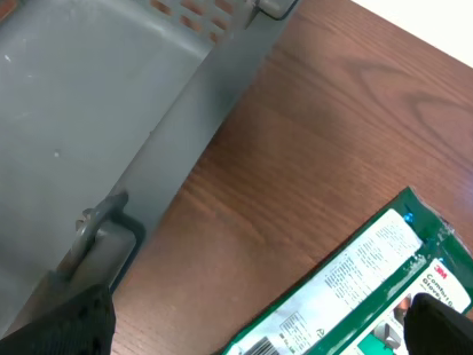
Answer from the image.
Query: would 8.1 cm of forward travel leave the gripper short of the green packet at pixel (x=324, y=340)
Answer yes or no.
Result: yes
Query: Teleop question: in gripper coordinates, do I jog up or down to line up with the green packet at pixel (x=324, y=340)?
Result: down
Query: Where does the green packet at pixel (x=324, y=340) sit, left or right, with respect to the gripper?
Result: right
